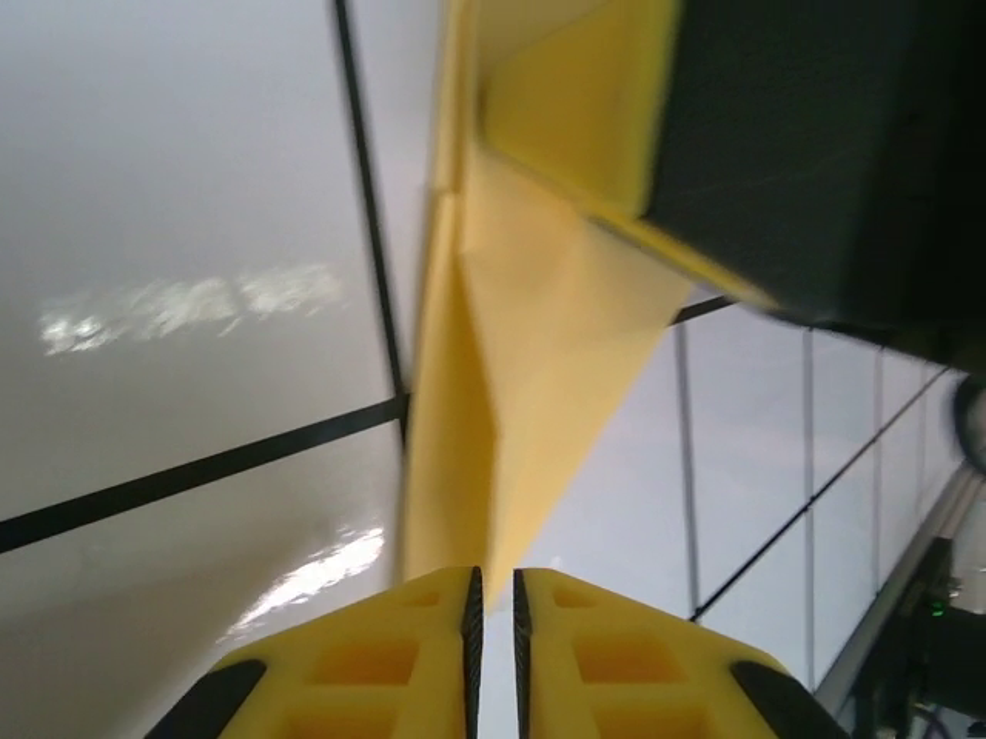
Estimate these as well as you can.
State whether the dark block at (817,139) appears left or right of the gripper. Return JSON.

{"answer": "right"}

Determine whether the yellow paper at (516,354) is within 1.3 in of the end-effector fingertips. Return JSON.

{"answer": false}

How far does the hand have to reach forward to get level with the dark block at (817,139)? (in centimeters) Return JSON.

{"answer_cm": 2.2}

